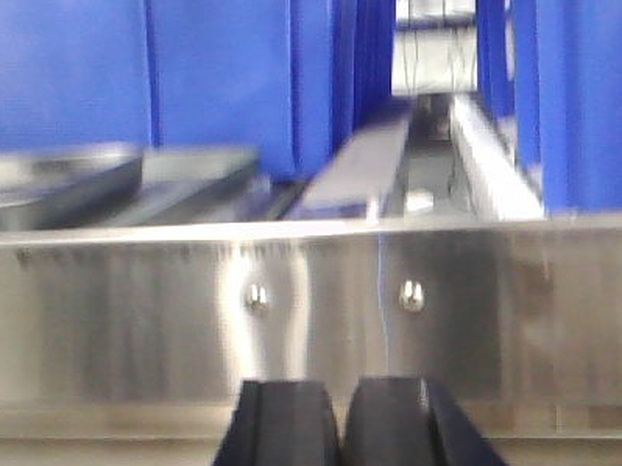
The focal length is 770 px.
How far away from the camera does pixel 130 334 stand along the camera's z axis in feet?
0.87

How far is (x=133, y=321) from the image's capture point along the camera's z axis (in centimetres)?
26.4

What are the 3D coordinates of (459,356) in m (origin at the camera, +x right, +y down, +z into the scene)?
(0.049, 0.040, 0.251)

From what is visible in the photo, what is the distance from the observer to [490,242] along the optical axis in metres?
0.24

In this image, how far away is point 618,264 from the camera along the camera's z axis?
0.781 feet

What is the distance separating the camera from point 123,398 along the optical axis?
0.895 ft

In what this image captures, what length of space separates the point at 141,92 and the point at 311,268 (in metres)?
0.32

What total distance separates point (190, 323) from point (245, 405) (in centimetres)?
16.0

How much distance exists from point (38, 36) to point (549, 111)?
372mm

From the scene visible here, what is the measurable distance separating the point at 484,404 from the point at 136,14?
14.83 inches

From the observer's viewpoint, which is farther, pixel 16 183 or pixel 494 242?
pixel 16 183

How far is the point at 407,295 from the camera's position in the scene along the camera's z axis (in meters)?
0.25

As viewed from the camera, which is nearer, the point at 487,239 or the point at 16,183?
the point at 487,239

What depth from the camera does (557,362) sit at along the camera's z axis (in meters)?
0.25

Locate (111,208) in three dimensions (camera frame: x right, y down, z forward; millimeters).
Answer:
(-98, -12, 382)

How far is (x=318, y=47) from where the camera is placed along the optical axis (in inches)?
20.43

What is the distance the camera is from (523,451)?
0.852 feet

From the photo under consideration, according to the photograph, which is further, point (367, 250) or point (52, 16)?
point (52, 16)

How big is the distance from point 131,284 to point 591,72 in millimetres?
182

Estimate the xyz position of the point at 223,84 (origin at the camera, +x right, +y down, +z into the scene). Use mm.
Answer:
(-59, -102, 525)

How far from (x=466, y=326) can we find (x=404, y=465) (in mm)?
164
